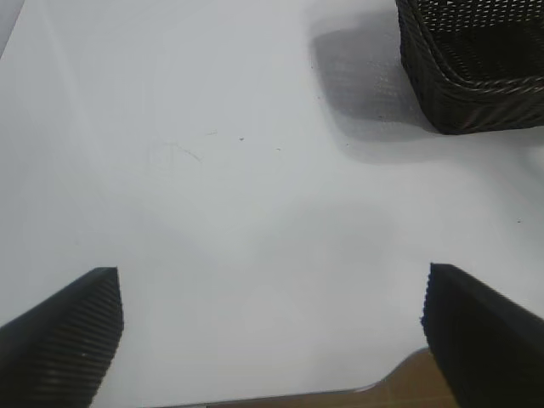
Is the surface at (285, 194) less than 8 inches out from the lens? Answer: No.
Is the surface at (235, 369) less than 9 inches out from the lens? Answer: No.
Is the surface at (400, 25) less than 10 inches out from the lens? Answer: No.
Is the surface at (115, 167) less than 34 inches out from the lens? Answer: Yes.
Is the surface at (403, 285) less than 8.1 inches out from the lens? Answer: No.
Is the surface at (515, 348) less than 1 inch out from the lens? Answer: No.
